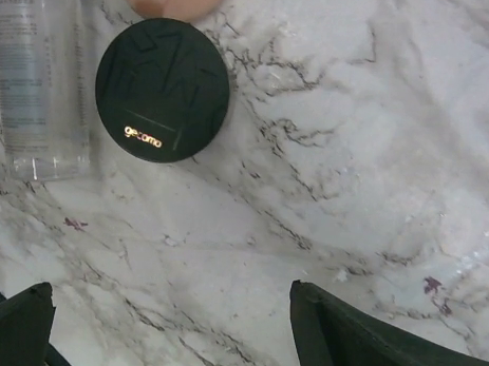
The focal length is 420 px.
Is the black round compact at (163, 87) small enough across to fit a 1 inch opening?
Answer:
no
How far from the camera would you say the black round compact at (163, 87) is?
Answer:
approximately 18.3 centimetres
